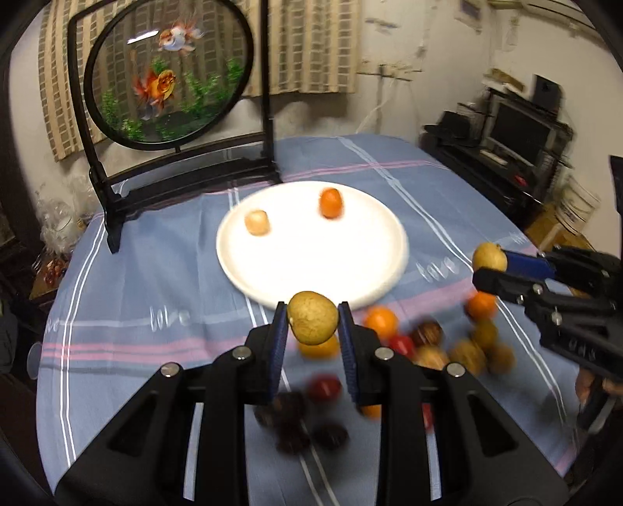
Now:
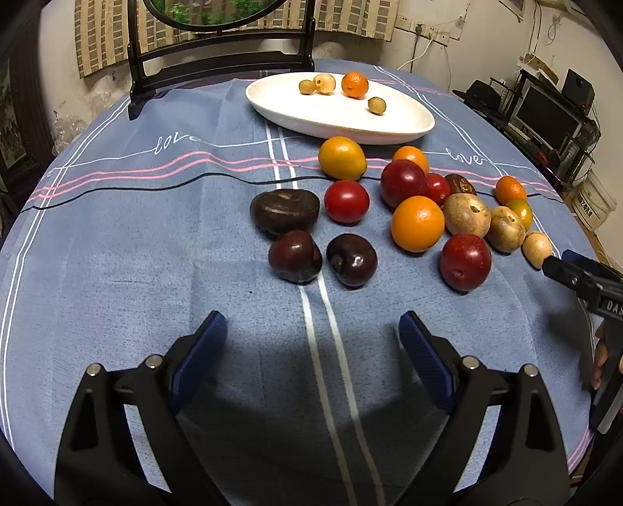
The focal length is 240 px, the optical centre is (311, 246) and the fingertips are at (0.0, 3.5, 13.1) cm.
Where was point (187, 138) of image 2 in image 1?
[177, 321]
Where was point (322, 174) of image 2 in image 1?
[302, 357]
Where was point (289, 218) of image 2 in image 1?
[283, 420]
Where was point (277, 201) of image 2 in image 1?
[272, 413]
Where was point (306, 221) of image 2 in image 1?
[296, 418]
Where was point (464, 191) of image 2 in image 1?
[429, 340]
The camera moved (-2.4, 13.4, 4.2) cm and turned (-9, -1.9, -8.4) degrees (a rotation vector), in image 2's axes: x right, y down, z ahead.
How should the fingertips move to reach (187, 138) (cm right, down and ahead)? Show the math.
Match in image 1: (177, 321)
Lens distortion: too large to triangulate
Depth by eye ≈ 20.7 cm
Right of the camera ≈ -12.9 cm
Down from the camera ≈ -11.2 cm
Offset = (right, down, depth) - fingertips = (-12.9, -11.2, 20.7) - (0.0, 3.5, 13.1) = (-12.9, -14.7, 7.6) cm
Between the fingers? no
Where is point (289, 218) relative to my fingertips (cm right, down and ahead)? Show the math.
Match in image 1: (283, 420)
Lens distortion: too large to triangulate
Depth by eye ≈ 13.7 cm
Right of the camera = (x - centre x) * depth / focal length = (289 - 311) * 13.7 / 240 = -1.3 cm
Down from the camera = (y - centre y) * depth / focal length = (218 - 246) * 13.7 / 240 = -1.6 cm
Offset = (right, down, depth) - fingertips = (-1.3, -1.6, 13.7) - (0.0, 3.5, 13.1) = (-1.3, -5.1, 0.6) cm
Between the fingers? no
